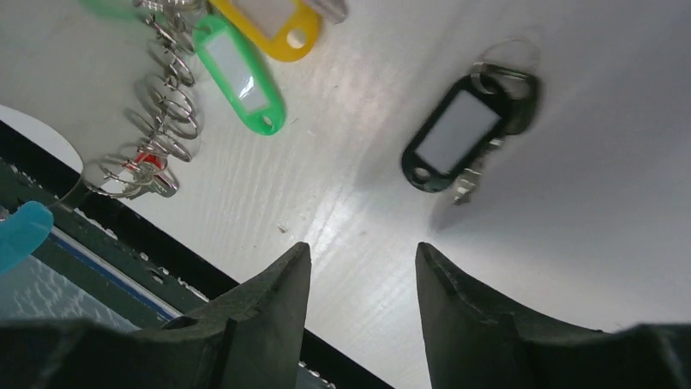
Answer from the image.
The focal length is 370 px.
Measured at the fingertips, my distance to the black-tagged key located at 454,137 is 0.057 m.
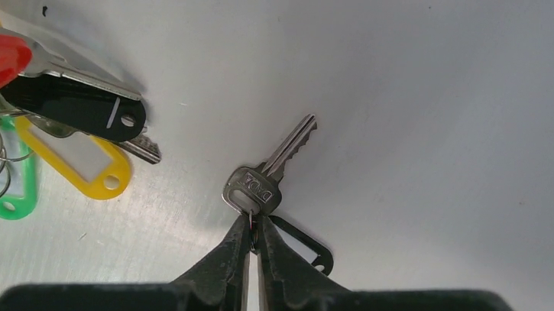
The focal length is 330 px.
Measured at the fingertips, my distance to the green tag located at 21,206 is 0.100 m.
